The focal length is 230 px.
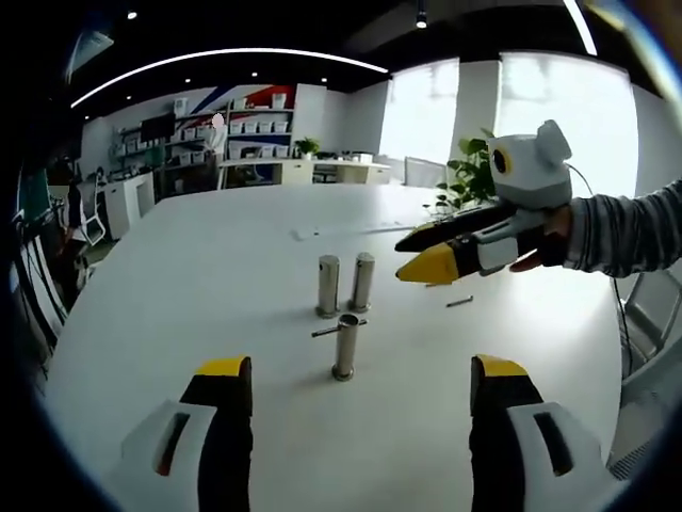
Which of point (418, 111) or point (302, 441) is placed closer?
point (302, 441)

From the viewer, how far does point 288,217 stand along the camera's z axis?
520mm

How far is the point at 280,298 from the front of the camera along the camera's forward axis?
25.4cm

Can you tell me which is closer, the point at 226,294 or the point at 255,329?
the point at 255,329

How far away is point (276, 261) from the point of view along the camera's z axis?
1.077ft

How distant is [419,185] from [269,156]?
4.027m

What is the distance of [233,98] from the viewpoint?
3694 mm

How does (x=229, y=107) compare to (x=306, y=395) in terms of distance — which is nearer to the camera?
(x=306, y=395)

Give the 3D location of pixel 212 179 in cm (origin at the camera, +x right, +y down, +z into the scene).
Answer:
(-291.6, -164.6, 374.5)

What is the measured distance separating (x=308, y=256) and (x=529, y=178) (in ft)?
1.022

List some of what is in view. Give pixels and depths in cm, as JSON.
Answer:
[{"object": "cotter pin", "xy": [338, 330], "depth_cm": 14.6}]

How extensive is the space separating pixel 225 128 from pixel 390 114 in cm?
316.2

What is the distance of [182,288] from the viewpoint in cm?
23.4

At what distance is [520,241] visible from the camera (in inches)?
5.67

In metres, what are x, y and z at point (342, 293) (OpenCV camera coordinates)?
(-0.015, 0.041, 0.276)

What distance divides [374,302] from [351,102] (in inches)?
237.21

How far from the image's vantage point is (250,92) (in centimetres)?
379.9

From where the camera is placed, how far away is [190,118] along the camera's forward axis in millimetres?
3366
